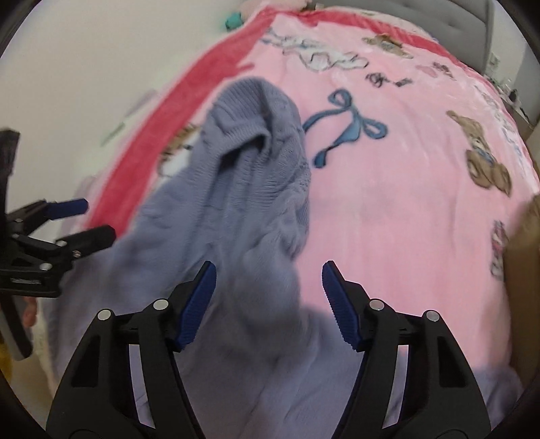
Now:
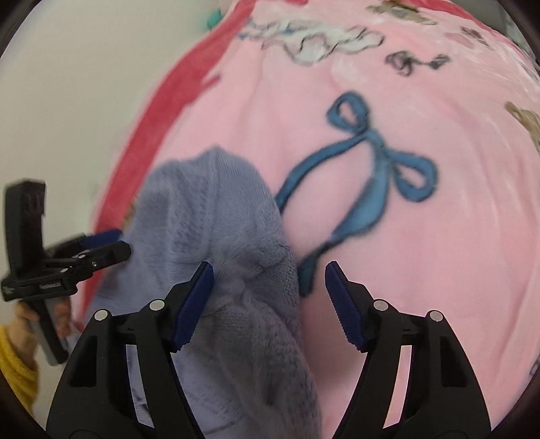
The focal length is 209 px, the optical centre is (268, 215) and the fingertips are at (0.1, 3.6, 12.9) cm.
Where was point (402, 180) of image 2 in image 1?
[367, 129]
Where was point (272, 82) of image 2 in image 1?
[294, 76]
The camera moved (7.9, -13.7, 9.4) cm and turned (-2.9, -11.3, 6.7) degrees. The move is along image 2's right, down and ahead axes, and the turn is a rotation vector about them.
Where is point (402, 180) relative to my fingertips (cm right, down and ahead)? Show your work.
In image 1: (367, 129)
Lens distortion: too large to triangulate
Depth by eye ≈ 13.7 cm
Right of the camera ≈ 10.4 cm
Down from the camera ≈ -2.8 cm
From the fingertips = (right, down, depth) − fingertips = (10.4, -2.8, 13.7) − (0.1, 3.6, 12.9) = (10.3, -6.4, 0.8) cm
Is that point where the fingertips would close? no
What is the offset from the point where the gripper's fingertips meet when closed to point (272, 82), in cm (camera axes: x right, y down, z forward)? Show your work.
In image 1: (294, 76)
Lens distortion: large, but it mostly cancels out here
Corrected for the turn = (294, 76) rotated by (2.9, 11.3, -6.7) degrees = (320, 50)
Disparity in x = 320 − 272 = 48 px
Pixels from centre = 320 − 268 = 52 px
Depth = (focal length × move right − pixels from centre × move ahead) / disparity = (209 × 7.9 − 52 × 9.4) / 48 = (1651.1 − 488.8) / 48 = 1162.3 / 48 = 24.2 cm
Right of the camera ≈ 0.6 cm
Down from the camera ≈ -18.1 cm
From the fingertips = (right, down, depth) − fingertips = (0.6, -18.1, 24.2) − (0.1, 3.6, 12.9) = (0.5, -21.7, 11.3) cm
Is that point where the fingertips would close? no
